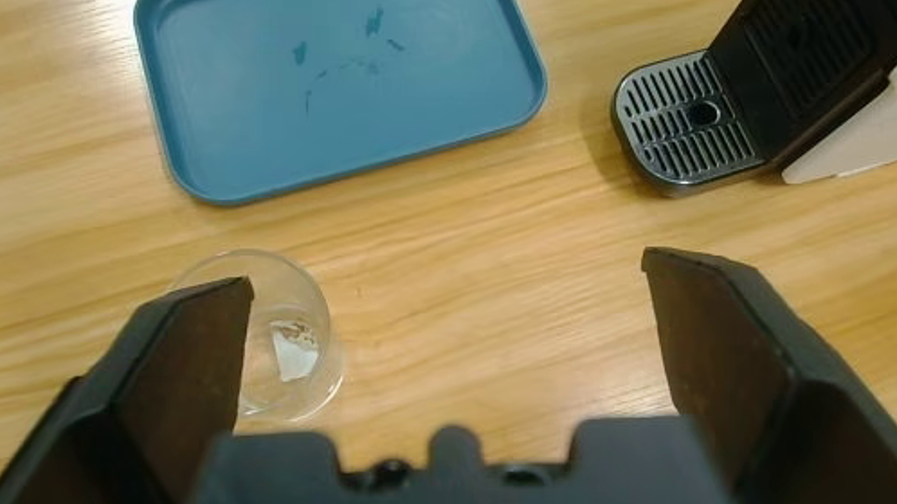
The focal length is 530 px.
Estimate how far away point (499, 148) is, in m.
0.339
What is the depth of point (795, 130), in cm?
29.2
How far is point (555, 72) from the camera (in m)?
0.355
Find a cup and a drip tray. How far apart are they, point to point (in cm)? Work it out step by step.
Cup: at (292, 360), depth ~ 29.6 cm
Drip tray: at (681, 126), depth ~ 32.2 cm
Offset across the image ~ 26.6 cm
Depth offset = 32.2 - 29.6 = 2.6 cm
Total distance = sqrt(offset across the image**2 + depth offset**2) = sqrt(26.6**2 + 2.6**2) = 26.7 cm
